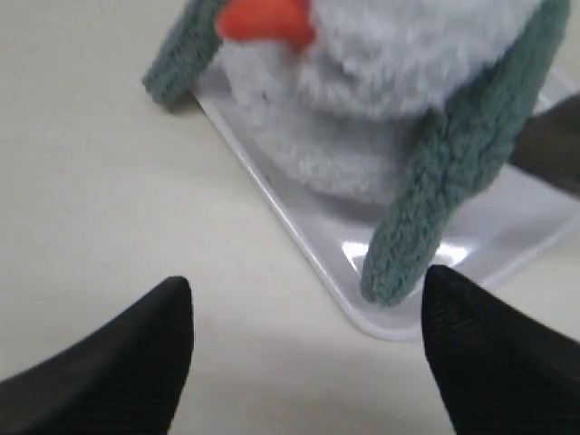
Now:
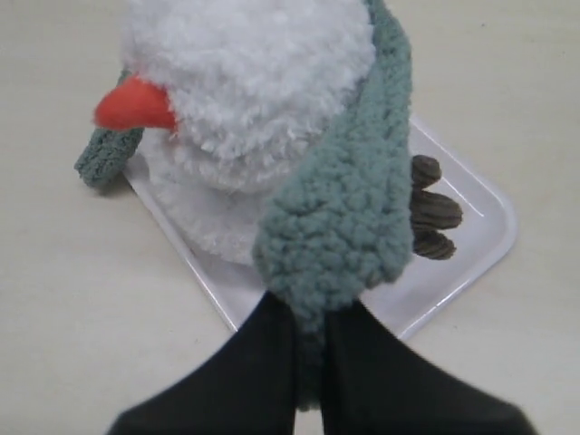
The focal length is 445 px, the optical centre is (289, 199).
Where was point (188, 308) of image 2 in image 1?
[264, 235]
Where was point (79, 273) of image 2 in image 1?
[149, 193]
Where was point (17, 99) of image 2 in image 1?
out of view
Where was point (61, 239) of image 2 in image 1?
[128, 157]
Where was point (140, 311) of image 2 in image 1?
[214, 235]
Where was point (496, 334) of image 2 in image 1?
out of view
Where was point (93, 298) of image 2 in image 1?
[166, 220]
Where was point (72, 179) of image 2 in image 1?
[135, 93]
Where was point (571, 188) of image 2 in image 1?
out of view
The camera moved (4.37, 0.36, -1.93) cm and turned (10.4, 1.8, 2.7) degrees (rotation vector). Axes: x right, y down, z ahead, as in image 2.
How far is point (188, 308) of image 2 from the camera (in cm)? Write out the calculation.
Same point in image 1: (264, 235)
Lens distortion: small
With the camera's turn undone = (264, 235) rotated by (-10.4, -1.8, -2.7) degrees = (253, 320)
Disparity in x = 253 - 188 = 65 px
Pixels from centre = 253 - 289 = -36 px
Depth = (focal length * move right - pixels from centre * move ahead) / disparity = (445 * 4.37 - (-36) * (-1.93)) / 65 = (1944.65 - 69.48) / 65 = 1875.17 / 65 = 28.8 cm
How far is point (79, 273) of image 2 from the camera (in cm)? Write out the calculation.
Same point in image 1: (149, 193)
Lens distortion: small
With the camera's turn undone = (149, 193) rotated by (-10.4, -1.8, -2.7) degrees = (133, 282)
Disparity in x = 133 - 79 = 54 px
Pixels from centre = 133 - 289 = -156 px
Depth = (focal length * move right - pixels from centre * move ahead) / disparity = (445 * 4.37 - (-156) * (-1.93)) / 54 = (1944.65 - 301.08) / 54 = 1643.57 / 54 = 30.4 cm
